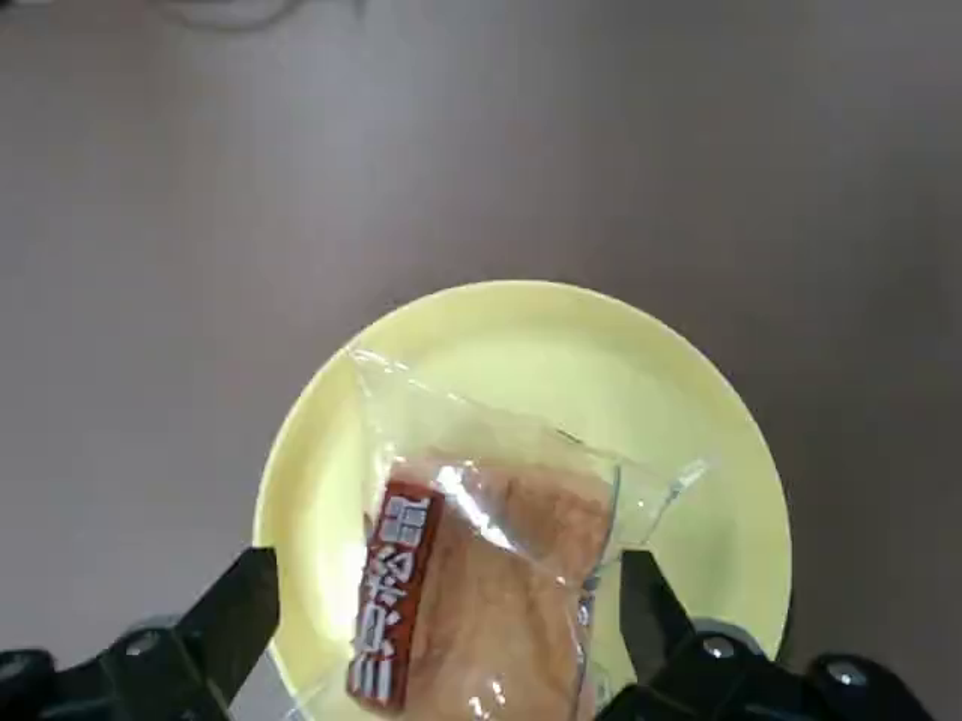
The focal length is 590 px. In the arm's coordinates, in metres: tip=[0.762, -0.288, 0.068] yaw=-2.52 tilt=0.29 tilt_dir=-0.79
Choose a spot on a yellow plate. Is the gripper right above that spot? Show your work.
Yellow plate: pixel (562, 353)
Where the gripper would land: (452, 557)
Gap right in the image ≈ 0.035 m
Gap up in the image ≈ 0.067 m
Image right, in the arm's axes = (cos(yaw), sin(yaw)) = (cos(-2.52), sin(-2.52)) = (-0.813, -0.582)
Image up, in the arm's axes = (-sin(yaw), cos(yaw)) = (0.582, -0.813)
Move = gap right × image right + gap up × image up = 0.035 × (-0.813, -0.582) + 0.067 × (0.582, -0.813) = (0.011, -0.075) m
New position = tip + move = (0.762, -0.288) + (0.011, -0.075) = (0.773, -0.363) m
Length of the move = √(0.011² + (-0.075)²) = 0.076 m
Lined up (within 0.02 m)? 0.076 ≥ 0.02, so no
